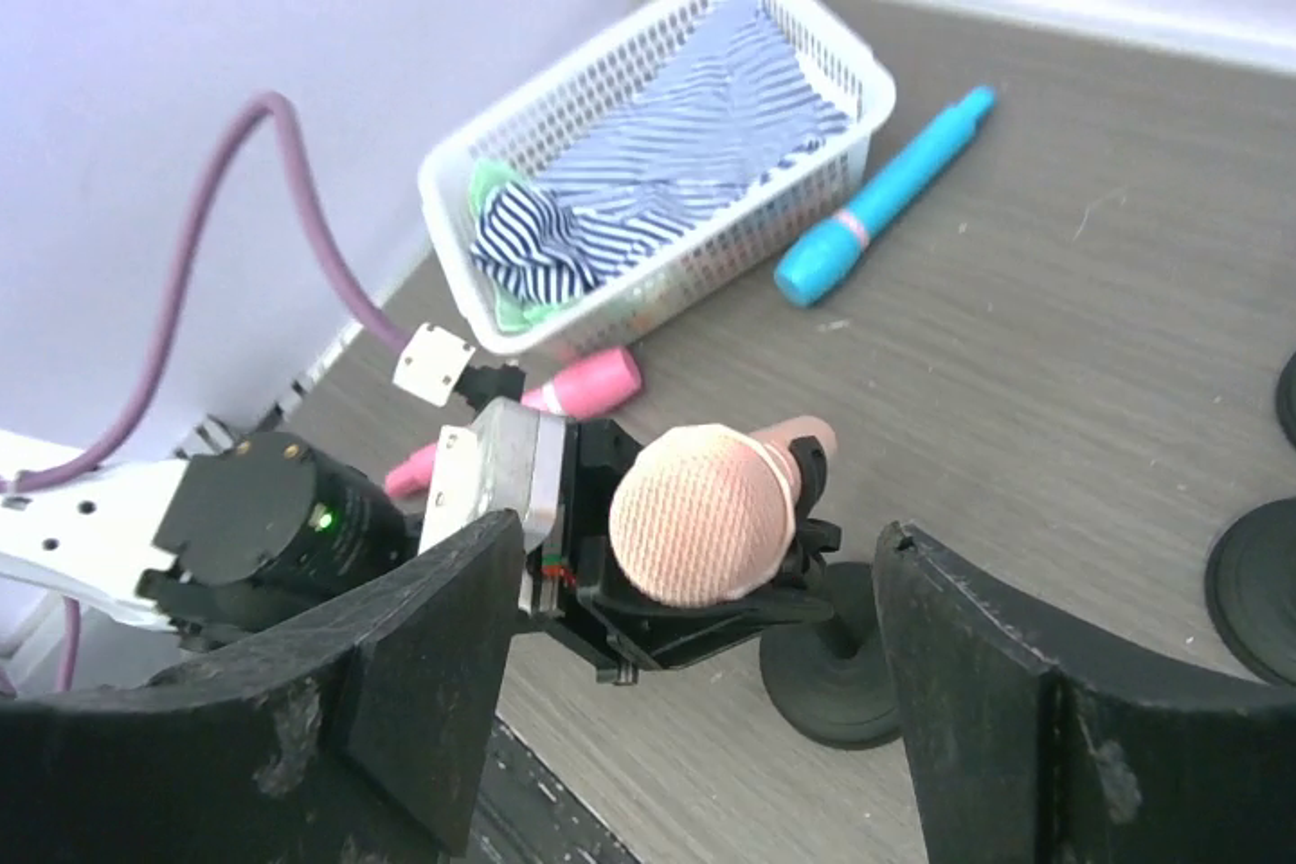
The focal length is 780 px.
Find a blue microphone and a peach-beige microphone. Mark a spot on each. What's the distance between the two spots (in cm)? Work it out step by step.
Blue microphone: at (818, 261), depth: about 57.1 cm
Peach-beige microphone: at (701, 512), depth: about 21.0 cm
Gap across the image: about 17.1 cm
Depth gap = 57.1 - 21.0 = 36.1 cm
Distance = sqrt(gap across the image^2 + depth gap^2) = sqrt(17.1^2 + 36.1^2) = 39.9 cm
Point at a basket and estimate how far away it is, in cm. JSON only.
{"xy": [542, 116], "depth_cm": 67.9}
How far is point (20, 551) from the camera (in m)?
0.297
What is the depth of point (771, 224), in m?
0.578
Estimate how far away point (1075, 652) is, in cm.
8.2
